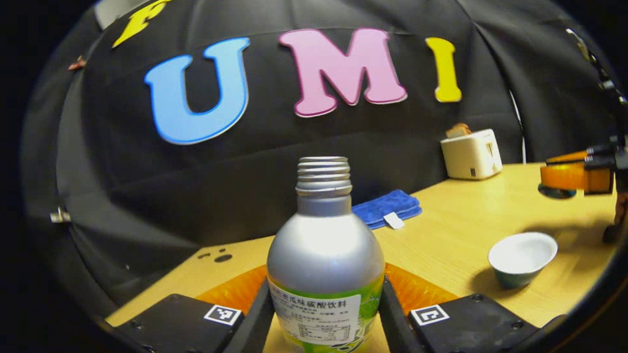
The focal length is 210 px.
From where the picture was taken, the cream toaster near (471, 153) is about 0.563m away.
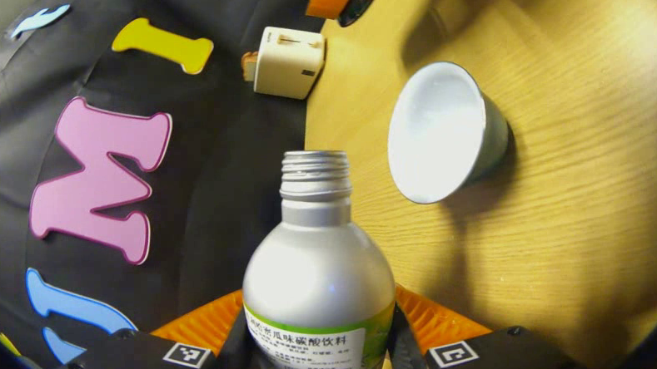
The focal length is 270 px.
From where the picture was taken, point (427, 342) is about 0.082m away.
